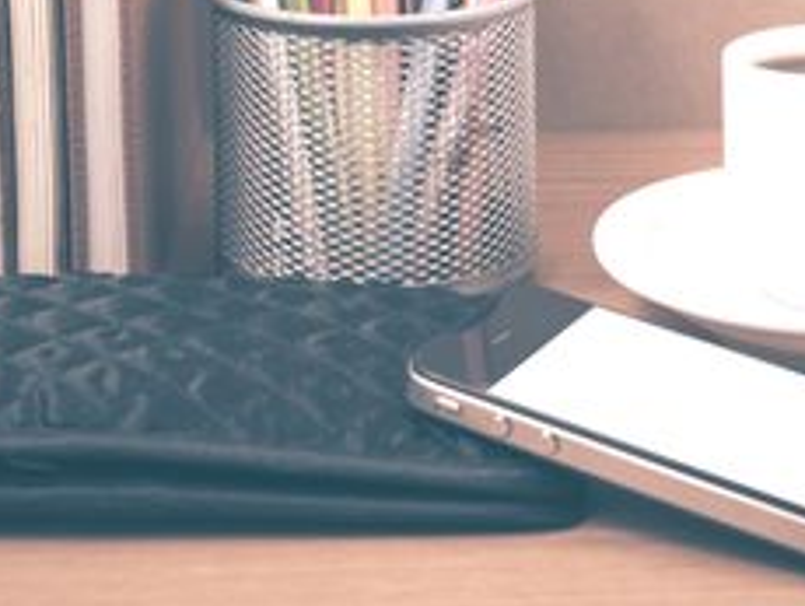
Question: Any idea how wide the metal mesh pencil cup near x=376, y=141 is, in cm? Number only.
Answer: 7.8

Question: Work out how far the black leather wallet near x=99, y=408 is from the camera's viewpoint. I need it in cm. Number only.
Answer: 71.5

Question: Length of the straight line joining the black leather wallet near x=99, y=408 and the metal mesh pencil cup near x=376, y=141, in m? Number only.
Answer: 0.123

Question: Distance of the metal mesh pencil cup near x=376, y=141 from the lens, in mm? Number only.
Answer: 810

